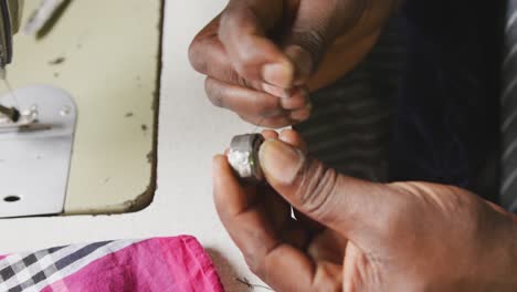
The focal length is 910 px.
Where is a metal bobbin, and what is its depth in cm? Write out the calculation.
Location: (246, 157)
Edge pixels: (243, 135), (250, 184)
Apparent size = sqrt((250 - 243)**2 + (184 - 135)**2) = 49 px
Actual size ~ 2.1 cm
Distance = focal length * actual size / apparent size = 910 * 2.1 / 49 = 39.0 cm
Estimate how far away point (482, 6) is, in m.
0.56
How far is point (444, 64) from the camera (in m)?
0.56
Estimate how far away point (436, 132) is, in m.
0.56
